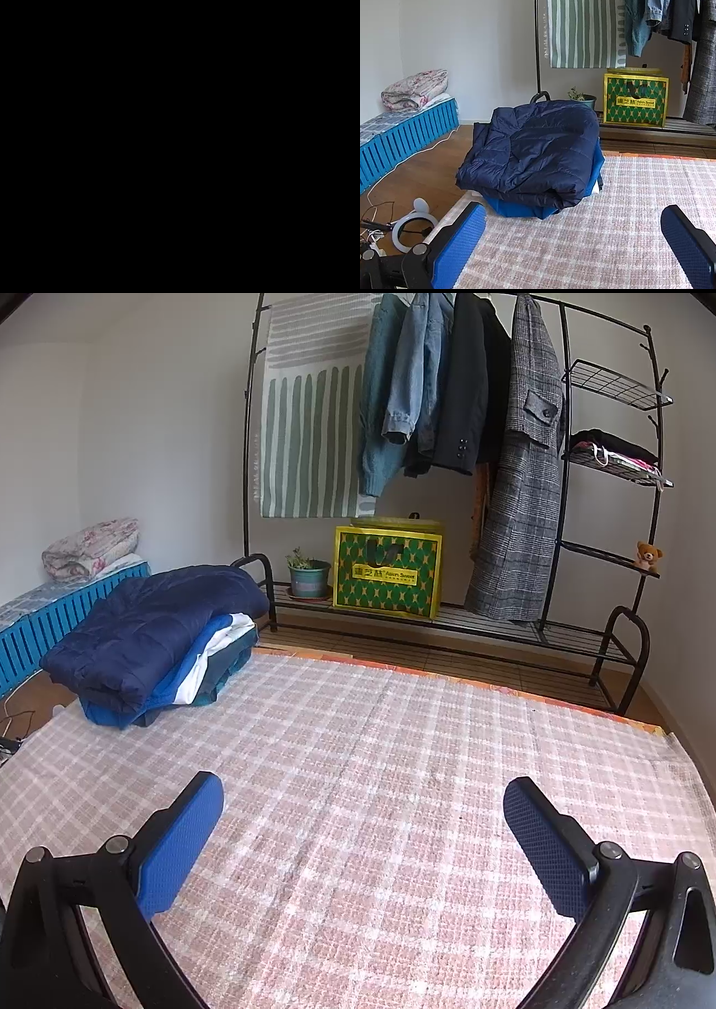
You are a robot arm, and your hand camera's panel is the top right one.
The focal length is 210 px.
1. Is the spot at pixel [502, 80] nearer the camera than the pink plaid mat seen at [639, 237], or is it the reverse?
pink plaid mat seen at [639, 237]
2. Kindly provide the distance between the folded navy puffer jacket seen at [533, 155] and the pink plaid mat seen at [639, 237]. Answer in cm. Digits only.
26.7
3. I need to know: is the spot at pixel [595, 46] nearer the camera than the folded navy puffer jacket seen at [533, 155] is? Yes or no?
no
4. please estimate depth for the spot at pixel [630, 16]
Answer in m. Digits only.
0.697
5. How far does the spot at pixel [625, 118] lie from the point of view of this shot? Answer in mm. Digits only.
1050
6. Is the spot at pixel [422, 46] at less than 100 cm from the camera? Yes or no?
no
